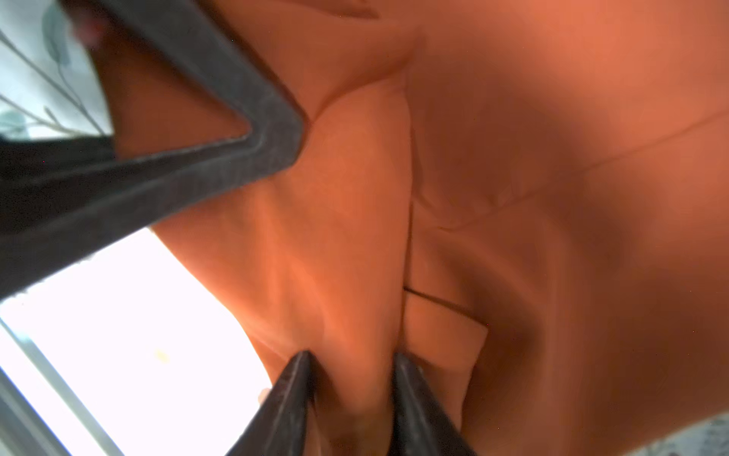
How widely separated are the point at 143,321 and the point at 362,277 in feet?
0.29

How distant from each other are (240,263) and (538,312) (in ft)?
0.36

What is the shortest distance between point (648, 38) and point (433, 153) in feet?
0.23

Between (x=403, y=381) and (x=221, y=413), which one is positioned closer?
(x=403, y=381)

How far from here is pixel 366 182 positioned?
85 mm

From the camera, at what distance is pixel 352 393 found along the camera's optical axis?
3.25 inches

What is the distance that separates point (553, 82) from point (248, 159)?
0.10m

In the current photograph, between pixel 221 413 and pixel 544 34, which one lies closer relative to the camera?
pixel 544 34

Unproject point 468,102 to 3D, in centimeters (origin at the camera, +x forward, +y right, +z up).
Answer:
(8.7, 3.9, 3.9)

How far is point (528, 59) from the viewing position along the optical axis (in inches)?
3.28

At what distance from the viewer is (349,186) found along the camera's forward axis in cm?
8.5

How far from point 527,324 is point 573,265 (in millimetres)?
27

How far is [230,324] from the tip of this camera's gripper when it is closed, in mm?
52

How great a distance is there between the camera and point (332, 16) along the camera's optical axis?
78 millimetres

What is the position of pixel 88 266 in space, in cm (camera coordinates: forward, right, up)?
(10.0, -10.4, -1.6)

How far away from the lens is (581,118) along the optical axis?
8.6 centimetres

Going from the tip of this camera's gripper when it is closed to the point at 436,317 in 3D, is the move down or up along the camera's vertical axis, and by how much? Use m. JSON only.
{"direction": "up", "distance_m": 0.019}

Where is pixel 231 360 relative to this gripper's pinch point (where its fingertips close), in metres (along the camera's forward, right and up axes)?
(0.007, -0.050, 0.000)

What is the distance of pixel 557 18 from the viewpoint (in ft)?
0.27

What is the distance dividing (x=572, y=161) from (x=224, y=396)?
15.4cm

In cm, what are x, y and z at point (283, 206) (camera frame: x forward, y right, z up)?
(8.7, -2.4, 0.6)

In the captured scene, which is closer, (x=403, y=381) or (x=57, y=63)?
(x=403, y=381)

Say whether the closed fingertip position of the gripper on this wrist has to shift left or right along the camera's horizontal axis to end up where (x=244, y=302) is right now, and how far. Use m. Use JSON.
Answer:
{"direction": "left", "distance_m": 0.039}

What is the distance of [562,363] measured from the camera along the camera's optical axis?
97 millimetres

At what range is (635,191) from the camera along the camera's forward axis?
0.292 feet
